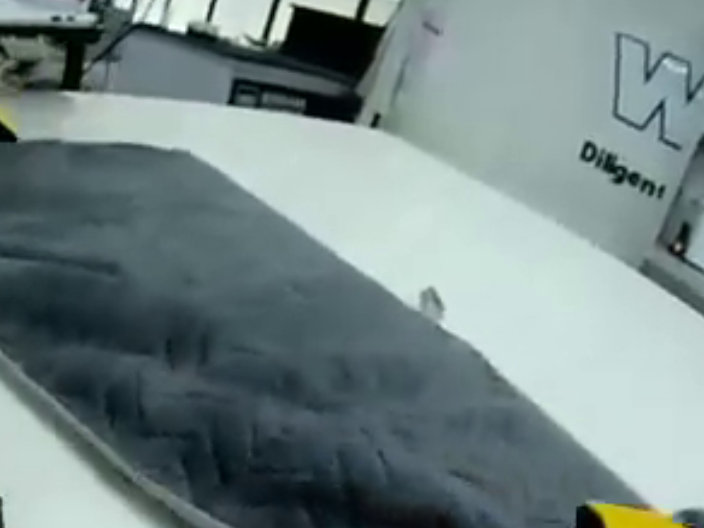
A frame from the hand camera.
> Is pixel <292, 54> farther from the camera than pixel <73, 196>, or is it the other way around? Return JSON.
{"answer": "pixel <292, 54>"}
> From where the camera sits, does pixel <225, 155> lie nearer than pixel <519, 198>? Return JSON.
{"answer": true}
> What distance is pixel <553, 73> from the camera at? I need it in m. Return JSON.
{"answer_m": 2.51}
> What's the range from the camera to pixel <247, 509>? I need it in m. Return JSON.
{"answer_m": 0.17}
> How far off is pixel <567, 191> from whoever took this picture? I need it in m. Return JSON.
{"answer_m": 2.60}
